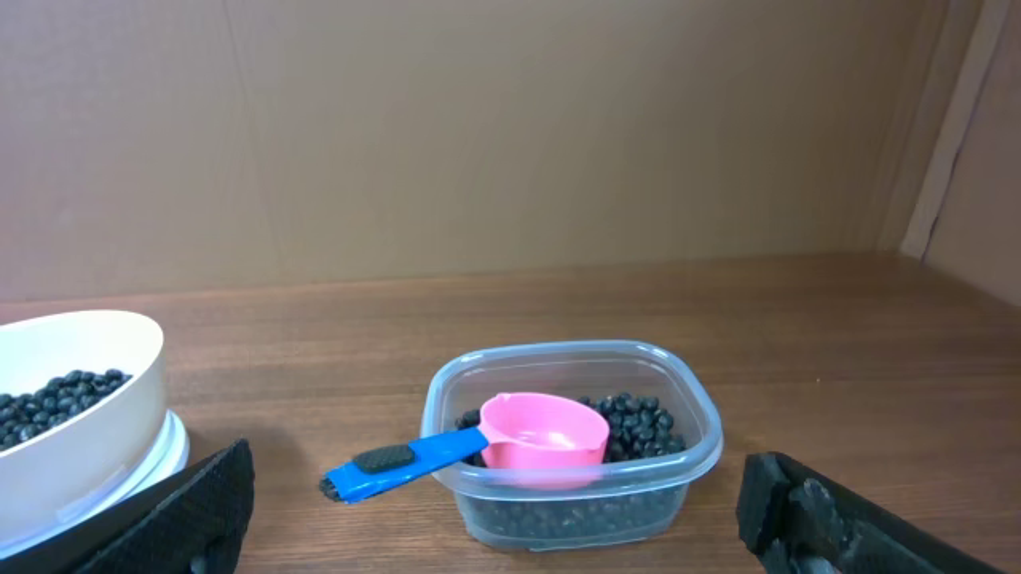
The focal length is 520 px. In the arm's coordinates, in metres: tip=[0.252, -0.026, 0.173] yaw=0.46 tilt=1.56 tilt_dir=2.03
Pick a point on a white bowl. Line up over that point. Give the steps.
White bowl: pixel (66, 469)
Where the gripper would land: below the picture
Gap right in the picture: about -0.226 m
Gap up in the picture: about 0.120 m
Picture right, in the arm's axes = (cos(yaw), sin(yaw)) = (cos(0.46), sin(0.46)) = (0.896, 0.444)
Picture up, in the arm's axes = (-sin(yaw), cos(yaw)) = (-0.444, 0.896)
Move = gap right * picture right + gap up * picture up = -0.226 * (0.896, 0.444) + 0.120 * (-0.444, 0.896) = (-0.256, 0.007) m
New position = tip + move = (0.252, -0.026) + (-0.256, 0.007) = (-0.004, -0.019) m
Length of the move = sqrt((-0.256)^2 + 0.007^2) = 0.256 m
Lined up before the move (within 0.02 m)? 0.256 >= 0.02, so no
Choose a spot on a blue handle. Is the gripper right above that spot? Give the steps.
Blue handle: pixel (431, 453)
Where the gripper would land: below the picture
Gap right in the picture: about -0.039 m
Gap up in the picture: about 0.115 m
Picture right, in the arm's axes = (cos(yaw), sin(yaw)) = (cos(0.46), sin(0.46)) = (0.896, 0.444)
Picture up, in the arm's axes = (-sin(yaw), cos(yaw)) = (-0.444, 0.896)
Move = gap right * picture right + gap up * picture up = -0.039 * (0.896, 0.444) + 0.115 * (-0.444, 0.896) = (-0.086, 0.086) m
New position = tip + move = (0.252, -0.026) + (-0.086, 0.086) = (0.166, 0.060) m
Length of the move = sqrt((-0.086)^2 + 0.086^2) = 0.122 m
Lined up (within 0.02 m)? 0.122 >= 0.02, so no
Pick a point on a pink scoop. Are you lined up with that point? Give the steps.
Pink scoop: pixel (547, 432)
Where the gripper would land: below the picture
Gap right in the picture: about 0.019 m
Gap up in the picture: about 0.174 m
Picture right, in the arm's axes = (cos(yaw), sin(yaw)) = (cos(0.46), sin(0.46)) = (0.896, 0.444)
Picture up, in the arm's axes = (-sin(yaw), cos(yaw)) = (-0.444, 0.896)
Move = gap right * picture right + gap up * picture up = 0.019 * (0.896, 0.444) + 0.174 * (-0.444, 0.896) = (-0.060, 0.164) m
New position = tip + move = (0.252, -0.026) + (-0.060, 0.164) = (0.192, 0.138) m
Length of the move = sqrt((-0.060)^2 + 0.164^2) = 0.175 m
Lined up (within 0.02 m)? 0.175 >= 0.02, so no
